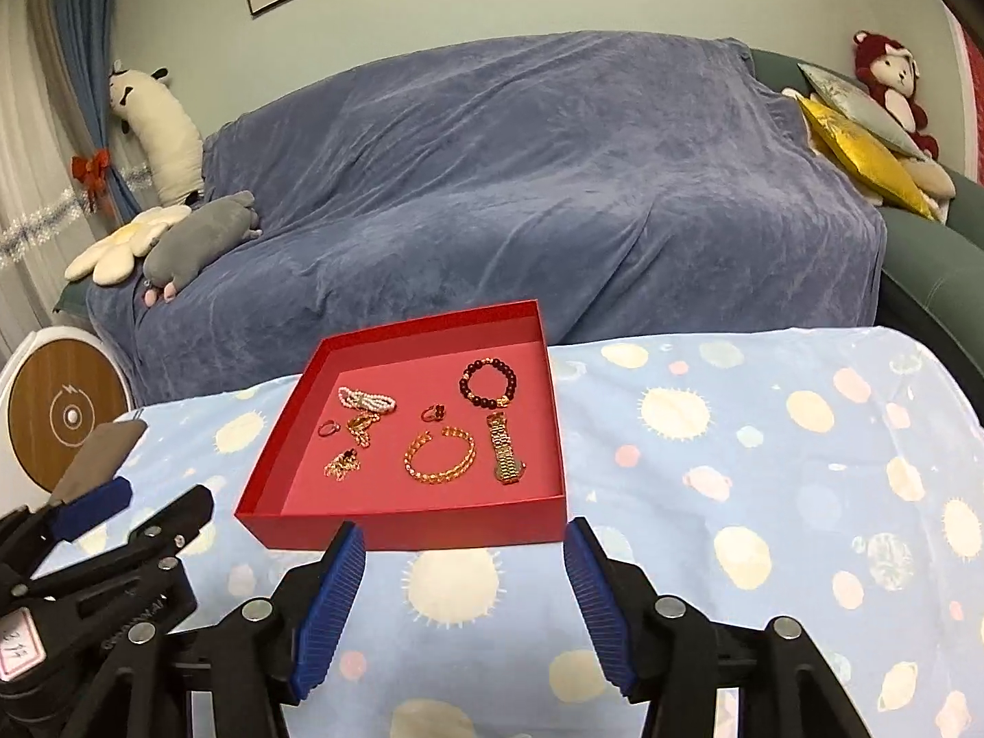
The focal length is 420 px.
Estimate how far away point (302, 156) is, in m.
1.175
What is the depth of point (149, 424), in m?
0.504
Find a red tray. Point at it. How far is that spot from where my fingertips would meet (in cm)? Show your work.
Where the fingertips would meet: pixel (466, 531), depth ≈ 12.9 cm
Red tray: pixel (288, 479), depth ≈ 35.5 cm
Forward = object depth - fingertip depth = 35.5 - 12.9 = 22.6 cm
Right of the fingertips ≈ -15.8 cm
Down from the fingertips ≈ 2.1 cm
Straight-line distance = sqrt(forward^2 + right^2 + down^2) = sqrt(22.6^2 + (-15.8)^2 + 2.1^2) = 27.7 cm
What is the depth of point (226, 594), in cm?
27.8
